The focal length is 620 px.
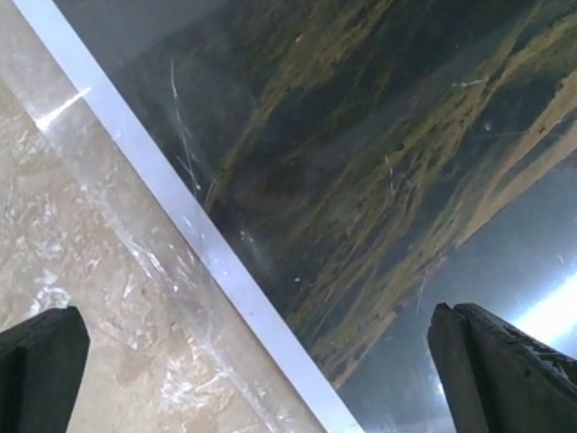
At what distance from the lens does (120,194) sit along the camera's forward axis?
0.784 ft

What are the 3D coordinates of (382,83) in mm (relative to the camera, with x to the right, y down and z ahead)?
(36, -51, 236)

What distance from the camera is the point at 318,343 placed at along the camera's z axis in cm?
24.4

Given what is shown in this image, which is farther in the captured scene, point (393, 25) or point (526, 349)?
point (393, 25)

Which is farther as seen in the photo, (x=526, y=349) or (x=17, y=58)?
(x=17, y=58)

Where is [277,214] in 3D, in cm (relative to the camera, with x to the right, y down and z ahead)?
(-0.4, -0.1, 24.0)

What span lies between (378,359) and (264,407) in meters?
0.050

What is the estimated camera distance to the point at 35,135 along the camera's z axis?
9.33 inches

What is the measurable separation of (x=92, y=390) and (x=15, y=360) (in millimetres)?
143

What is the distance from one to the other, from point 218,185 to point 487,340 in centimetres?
14.0

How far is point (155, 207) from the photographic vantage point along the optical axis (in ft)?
0.786

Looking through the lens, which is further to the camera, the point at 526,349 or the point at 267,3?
the point at 267,3

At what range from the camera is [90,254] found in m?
0.241

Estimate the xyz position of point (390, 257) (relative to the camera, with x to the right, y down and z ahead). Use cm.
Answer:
(4.0, 1.6, 24.2)

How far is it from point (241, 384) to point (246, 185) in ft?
0.259

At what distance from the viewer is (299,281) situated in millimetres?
242

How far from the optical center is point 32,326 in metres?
0.124

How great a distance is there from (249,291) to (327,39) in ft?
0.334

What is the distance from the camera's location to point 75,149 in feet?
0.779

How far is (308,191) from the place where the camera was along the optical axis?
23.9 cm

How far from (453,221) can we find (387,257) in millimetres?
29
